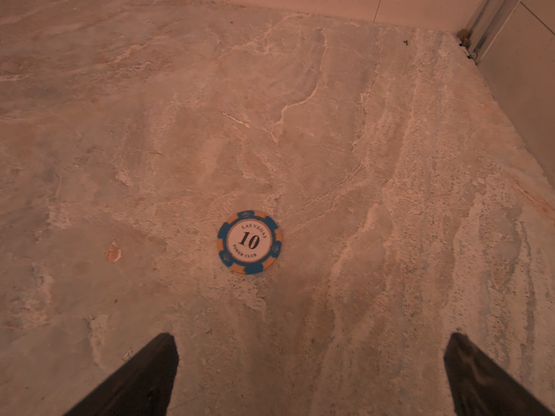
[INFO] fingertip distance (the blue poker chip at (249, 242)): 9.0 centimetres.
